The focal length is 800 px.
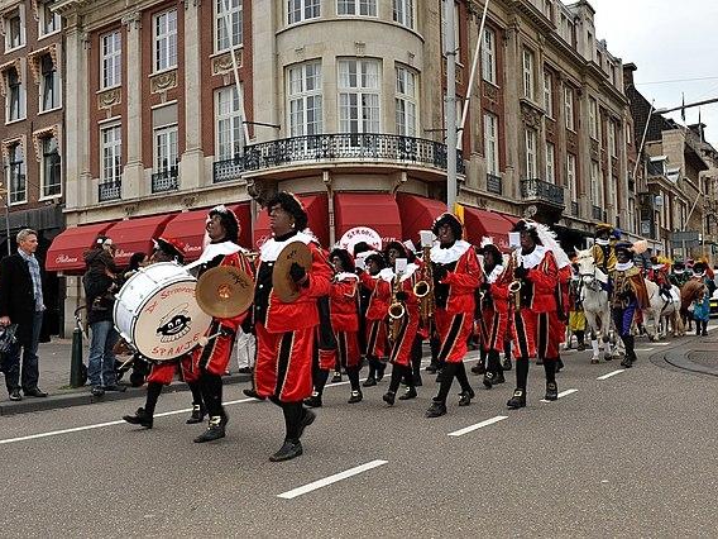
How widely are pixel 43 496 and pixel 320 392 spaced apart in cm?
431

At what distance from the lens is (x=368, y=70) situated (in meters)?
22.8

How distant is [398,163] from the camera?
22.0 metres

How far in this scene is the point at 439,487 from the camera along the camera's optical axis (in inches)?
203

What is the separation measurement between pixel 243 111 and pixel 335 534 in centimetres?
1953

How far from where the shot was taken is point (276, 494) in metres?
5.07

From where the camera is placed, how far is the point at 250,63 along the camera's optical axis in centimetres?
2375

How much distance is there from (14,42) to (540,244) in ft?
95.9

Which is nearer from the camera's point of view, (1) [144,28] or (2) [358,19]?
(2) [358,19]

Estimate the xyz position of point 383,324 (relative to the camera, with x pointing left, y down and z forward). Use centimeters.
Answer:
(-33, 73, 1053)

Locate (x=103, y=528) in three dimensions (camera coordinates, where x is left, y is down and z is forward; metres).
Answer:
(1.42, 1.44, 4.42)

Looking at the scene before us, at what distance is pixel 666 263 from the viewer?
60.6 ft

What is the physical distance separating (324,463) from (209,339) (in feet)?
5.57

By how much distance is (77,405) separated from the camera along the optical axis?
991 centimetres

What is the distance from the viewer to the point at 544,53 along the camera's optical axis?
3376cm

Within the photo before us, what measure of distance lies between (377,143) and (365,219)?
230cm

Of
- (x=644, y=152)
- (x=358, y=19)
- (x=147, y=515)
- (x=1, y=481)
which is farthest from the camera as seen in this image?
(x=644, y=152)

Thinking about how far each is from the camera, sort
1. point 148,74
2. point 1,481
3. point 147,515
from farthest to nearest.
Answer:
point 148,74
point 1,481
point 147,515

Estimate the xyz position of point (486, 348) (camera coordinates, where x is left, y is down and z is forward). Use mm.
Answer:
(-1804, 1122, 11313)

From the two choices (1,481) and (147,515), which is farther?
(1,481)

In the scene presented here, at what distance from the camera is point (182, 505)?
191 inches

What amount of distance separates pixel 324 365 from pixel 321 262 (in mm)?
1262

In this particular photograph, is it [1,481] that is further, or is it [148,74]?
[148,74]
